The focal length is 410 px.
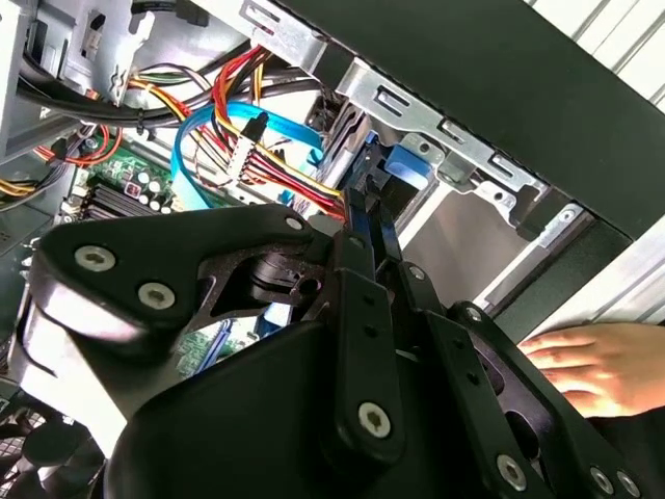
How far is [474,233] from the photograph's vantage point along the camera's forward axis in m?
0.24

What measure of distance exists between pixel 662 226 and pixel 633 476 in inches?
13.28

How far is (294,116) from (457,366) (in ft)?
0.81

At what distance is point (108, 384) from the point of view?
0.07m

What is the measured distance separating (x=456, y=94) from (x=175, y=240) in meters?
0.10

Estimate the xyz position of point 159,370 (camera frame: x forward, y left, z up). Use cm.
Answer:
(7.2, 3.0, -2.2)

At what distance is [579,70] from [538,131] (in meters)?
0.02

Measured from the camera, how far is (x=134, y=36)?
22.4 cm

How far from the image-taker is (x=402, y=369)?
0.294 ft

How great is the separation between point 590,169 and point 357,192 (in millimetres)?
80

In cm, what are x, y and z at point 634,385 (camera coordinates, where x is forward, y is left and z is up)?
(37.0, -27.6, -12.5)

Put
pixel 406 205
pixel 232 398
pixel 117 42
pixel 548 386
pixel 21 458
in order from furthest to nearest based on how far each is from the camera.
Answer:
pixel 21 458 > pixel 117 42 > pixel 406 205 > pixel 548 386 > pixel 232 398

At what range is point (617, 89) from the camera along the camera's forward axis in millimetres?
126

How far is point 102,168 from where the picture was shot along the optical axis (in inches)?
12.18

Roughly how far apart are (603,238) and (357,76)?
0.11m

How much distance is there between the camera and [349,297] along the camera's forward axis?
0.298ft

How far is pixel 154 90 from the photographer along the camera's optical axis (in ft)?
0.77

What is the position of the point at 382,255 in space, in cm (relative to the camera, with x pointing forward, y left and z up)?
(13.3, -1.7, -0.2)

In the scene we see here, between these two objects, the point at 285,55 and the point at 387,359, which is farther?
the point at 285,55

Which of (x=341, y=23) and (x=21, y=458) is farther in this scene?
(x=21, y=458)

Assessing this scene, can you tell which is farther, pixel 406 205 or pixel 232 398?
pixel 406 205

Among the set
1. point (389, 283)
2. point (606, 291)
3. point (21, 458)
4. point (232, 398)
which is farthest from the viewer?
point (606, 291)

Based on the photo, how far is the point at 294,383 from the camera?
75mm
